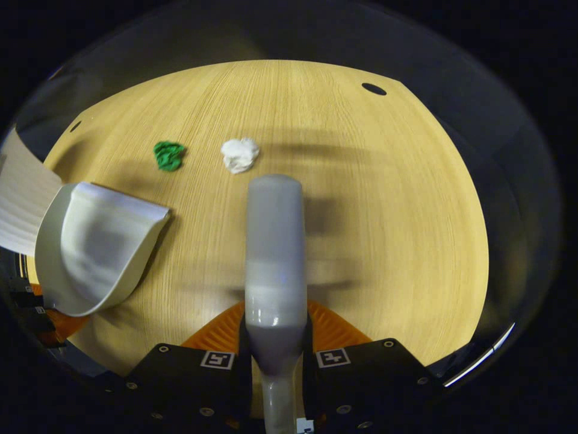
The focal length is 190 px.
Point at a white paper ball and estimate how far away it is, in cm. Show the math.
Pixel: (239, 154)
Opposite edges: (222, 159), (259, 150)
Apparent size = √((259 - 222)² + (159 - 150)²) = 38 px
True size ≈ 3.8 cm
Distance = focal length × true size / apparent size = 190 × 3.8 / 38 = 19.0 cm
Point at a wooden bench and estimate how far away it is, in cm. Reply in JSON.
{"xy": [377, 199], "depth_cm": 18.0}
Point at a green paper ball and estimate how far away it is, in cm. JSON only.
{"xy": [169, 154], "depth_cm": 18.1}
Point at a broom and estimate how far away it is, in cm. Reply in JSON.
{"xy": [274, 241], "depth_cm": 11.5}
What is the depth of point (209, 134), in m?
0.209
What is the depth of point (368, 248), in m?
0.166
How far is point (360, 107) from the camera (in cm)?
22.4
